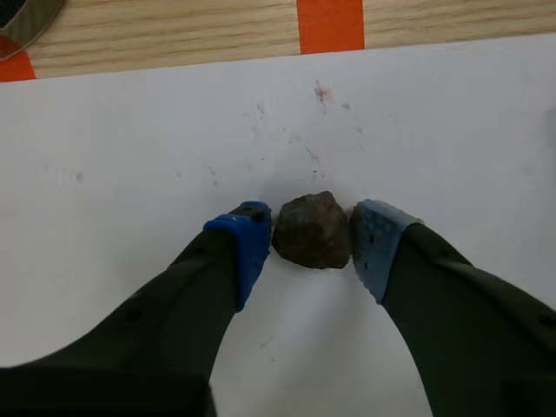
<question>Say how far the surface at (536, 155) is from the surface at (218, 39).</question>
<answer>11.4 cm.</answer>
<question>camera to the surface at (11, 147) distance pls</question>
<answer>10.8 cm.</answer>
<question>From this vantage point, how far off is the surface at (122, 202)?</question>
<answer>11.5 cm.</answer>
